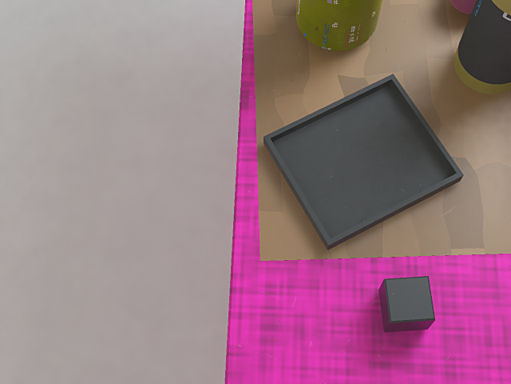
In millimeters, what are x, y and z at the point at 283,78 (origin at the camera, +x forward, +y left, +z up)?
(618, -22, 90)

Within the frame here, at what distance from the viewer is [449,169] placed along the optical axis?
58.0cm

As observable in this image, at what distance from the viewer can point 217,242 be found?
4.282 feet

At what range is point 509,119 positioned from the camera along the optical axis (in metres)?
0.601

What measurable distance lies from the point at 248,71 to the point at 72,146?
2.693ft

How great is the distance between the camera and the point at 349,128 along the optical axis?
597 mm

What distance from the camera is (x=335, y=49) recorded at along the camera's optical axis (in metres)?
0.618

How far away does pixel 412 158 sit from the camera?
586 millimetres

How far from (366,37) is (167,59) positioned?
0.873 meters

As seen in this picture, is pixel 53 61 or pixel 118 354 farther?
pixel 53 61

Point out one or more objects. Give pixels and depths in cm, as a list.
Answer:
- cube (406, 304): 51.6 cm

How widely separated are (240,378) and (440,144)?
0.224m

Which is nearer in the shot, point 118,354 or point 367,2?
point 367,2

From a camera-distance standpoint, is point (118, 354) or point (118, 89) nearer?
point (118, 354)

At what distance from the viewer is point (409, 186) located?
1.895 feet

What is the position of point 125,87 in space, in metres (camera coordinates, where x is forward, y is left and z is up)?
(1.422, 0.236, 0.189)

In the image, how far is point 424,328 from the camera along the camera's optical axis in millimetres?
535

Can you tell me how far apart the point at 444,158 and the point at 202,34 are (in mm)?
953
